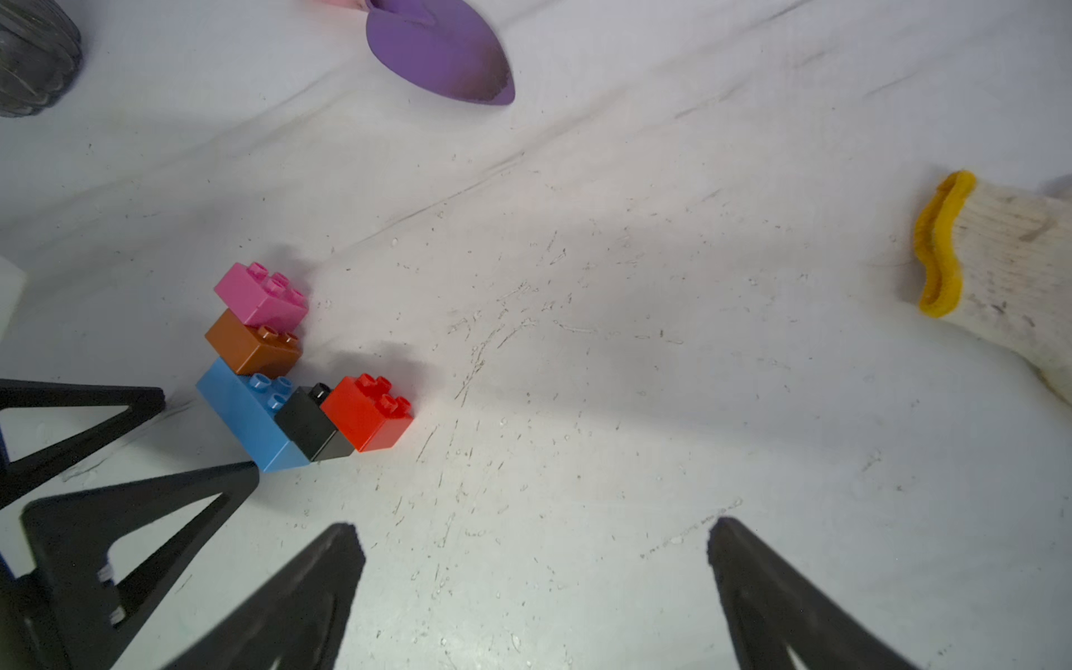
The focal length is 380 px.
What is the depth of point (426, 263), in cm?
23.1
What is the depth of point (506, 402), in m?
0.206
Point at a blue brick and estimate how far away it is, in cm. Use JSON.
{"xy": [247, 401], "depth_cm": 19.4}
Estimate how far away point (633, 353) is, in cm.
20.2
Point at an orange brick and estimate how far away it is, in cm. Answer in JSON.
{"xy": [254, 350], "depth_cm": 19.9}
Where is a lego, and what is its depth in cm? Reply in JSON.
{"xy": [374, 417], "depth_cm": 18.2}
